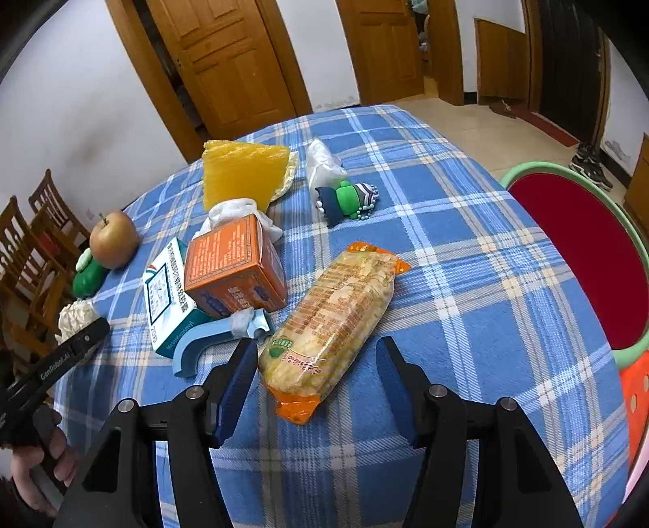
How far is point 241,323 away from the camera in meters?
0.132

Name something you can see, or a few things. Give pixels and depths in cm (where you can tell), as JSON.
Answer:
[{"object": "orange biscuit packet", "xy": [333, 321], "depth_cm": 11.7}, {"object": "ball", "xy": [77, 315]}, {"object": "teal medicine box", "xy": [166, 293], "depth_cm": 15.6}]

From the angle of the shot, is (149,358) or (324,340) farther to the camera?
(149,358)

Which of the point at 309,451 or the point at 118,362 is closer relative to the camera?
the point at 309,451

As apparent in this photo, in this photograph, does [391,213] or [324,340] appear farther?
[391,213]

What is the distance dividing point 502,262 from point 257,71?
2.003 metres

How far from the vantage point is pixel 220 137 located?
1.813m

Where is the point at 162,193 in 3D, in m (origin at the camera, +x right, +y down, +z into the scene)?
(-0.247, -0.132, 0.323)

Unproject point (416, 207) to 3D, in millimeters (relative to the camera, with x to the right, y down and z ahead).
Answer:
(75, -54, 177)

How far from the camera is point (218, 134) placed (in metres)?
1.785

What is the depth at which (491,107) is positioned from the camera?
1.425 meters

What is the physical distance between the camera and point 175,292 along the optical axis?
0.152 meters

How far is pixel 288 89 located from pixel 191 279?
1927mm

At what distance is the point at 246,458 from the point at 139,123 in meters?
1.979

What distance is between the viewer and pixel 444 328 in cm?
12.2

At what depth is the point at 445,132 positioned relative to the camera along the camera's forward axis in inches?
49.93

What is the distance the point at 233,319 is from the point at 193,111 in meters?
2.436

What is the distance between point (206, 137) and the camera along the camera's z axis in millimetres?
1851
